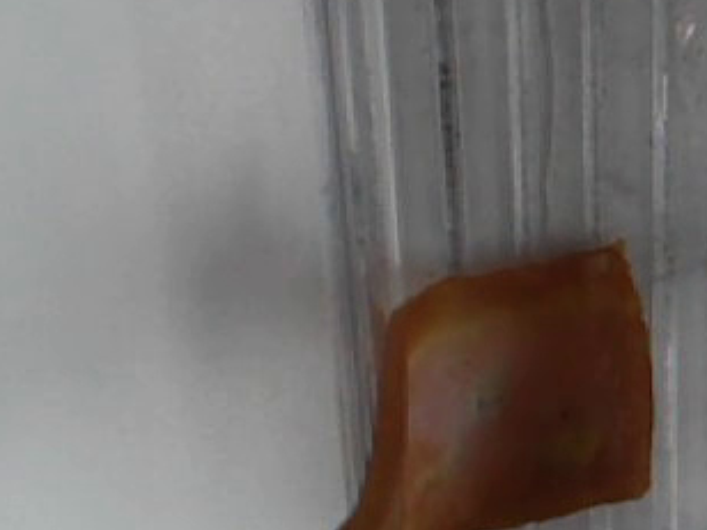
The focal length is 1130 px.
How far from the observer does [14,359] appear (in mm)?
179

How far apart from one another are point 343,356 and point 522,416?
0.098 feet

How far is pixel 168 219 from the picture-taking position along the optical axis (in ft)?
0.57

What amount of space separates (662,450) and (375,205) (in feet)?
0.21

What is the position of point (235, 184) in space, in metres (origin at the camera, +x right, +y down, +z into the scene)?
(-0.017, -0.012, 0.173)

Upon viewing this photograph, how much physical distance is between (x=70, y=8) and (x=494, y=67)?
0.198 ft

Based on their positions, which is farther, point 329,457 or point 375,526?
point 329,457

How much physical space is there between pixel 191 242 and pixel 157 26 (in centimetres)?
3.1

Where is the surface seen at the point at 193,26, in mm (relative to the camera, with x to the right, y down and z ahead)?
(-22, -34, 168)

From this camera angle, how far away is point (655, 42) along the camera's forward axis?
169 mm

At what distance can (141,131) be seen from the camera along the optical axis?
17.2 cm

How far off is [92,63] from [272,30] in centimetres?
2.6

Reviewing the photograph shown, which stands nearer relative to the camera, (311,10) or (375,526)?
(375,526)

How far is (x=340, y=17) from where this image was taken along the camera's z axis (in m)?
0.17

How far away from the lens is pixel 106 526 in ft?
0.61

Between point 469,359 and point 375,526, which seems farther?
point 469,359

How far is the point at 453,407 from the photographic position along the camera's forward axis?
0.568 feet

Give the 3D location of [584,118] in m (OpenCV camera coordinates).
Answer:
(0.035, -0.023, 0.171)

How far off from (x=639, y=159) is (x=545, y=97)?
0.02m

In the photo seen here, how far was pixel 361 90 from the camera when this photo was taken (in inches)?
6.70

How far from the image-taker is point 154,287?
0.18m
